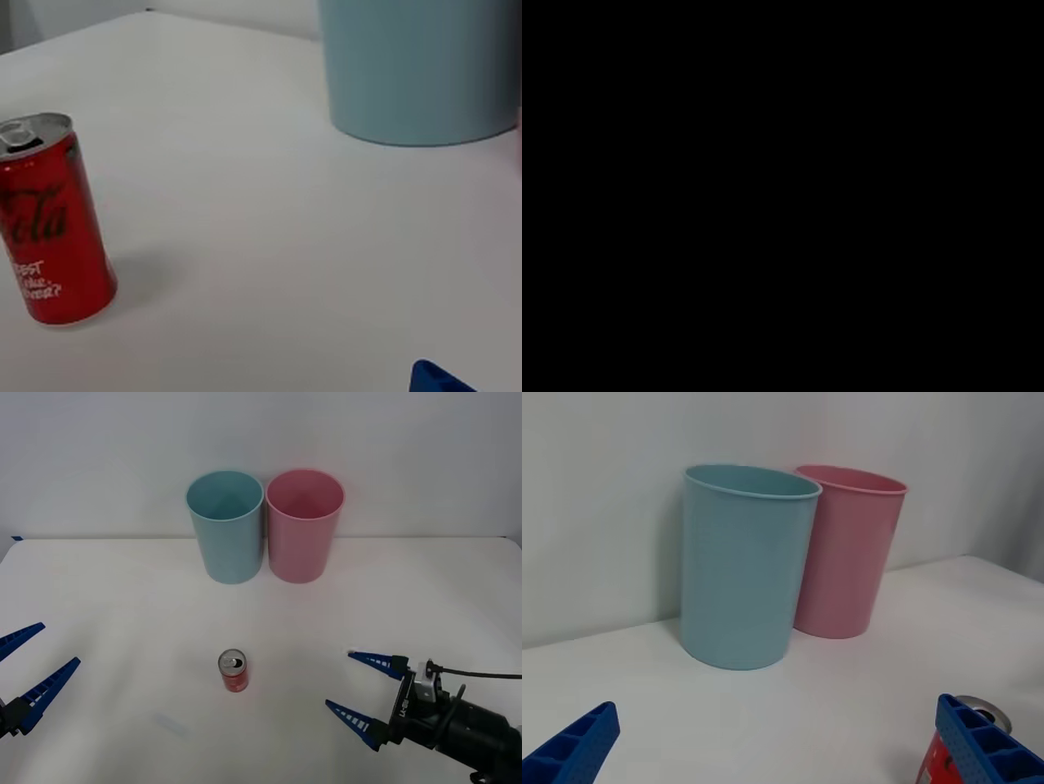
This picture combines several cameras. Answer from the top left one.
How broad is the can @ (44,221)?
Approximately 4.7 centimetres.

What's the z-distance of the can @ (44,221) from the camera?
29.4 centimetres or so.

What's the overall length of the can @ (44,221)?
11.0 centimetres end to end.

